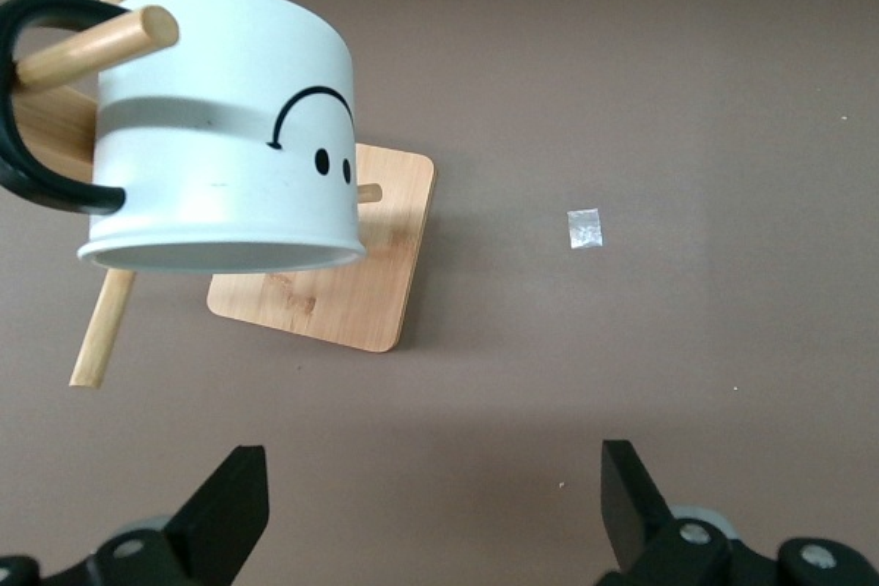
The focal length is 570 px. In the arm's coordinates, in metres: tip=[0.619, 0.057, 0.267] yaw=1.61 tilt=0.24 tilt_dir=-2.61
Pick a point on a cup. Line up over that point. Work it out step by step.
Cup: pixel (226, 139)
Spot straight below the gripper: (503, 364)
Offset right in the picture ≈ -0.063 m
Offset up in the picture ≈ 0.096 m
Picture right, in the arm's axes = (cos(yaw), sin(yaw)) = (cos(1.61), sin(1.61)) = (-0.039, 0.999)
Picture up, in the arm's axes = (-sin(yaw), cos(yaw)) = (-0.999, -0.039)
Move = offset right · picture right + offset up · picture up = -0.063 · (-0.039, 0.999) + 0.096 · (-0.999, -0.039) = (-0.093, -0.067) m
New position = tip + move = (0.619, 0.057) + (-0.093, -0.067) = (0.526, -0.010) m
Length of the move = √((-0.093)² + (-0.067)²) = 0.115 m
Already lined up (within 0.02 m)? 0.115 ≥ 0.02, so no
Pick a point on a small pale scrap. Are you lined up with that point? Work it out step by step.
Small pale scrap: pixel (583, 220)
Spot straight below the gripper: (503, 364)
Offset right in the picture ≈ 0.066 m
Offset up in the picture ≈ 0.109 m
Picture right, in the arm's axes = (cos(yaw), sin(yaw)) = (cos(1.61), sin(1.61)) = (-0.039, 0.999)
Picture up, in the arm's axes = (-sin(yaw), cos(yaw)) = (-0.999, -0.039)
Move = offset right · picture right + offset up · picture up = 0.066 · (-0.039, 0.999) + 0.109 · (-0.999, -0.039) = (-0.111, 0.062) m
New position = tip + move = (0.619, 0.057) + (-0.111, 0.062) = (0.508, 0.119) m
Length of the move = √((-0.111)² + 0.062²) = 0.127 m
Lined up (within 0.02 m)? 0.127 ≥ 0.02, so no
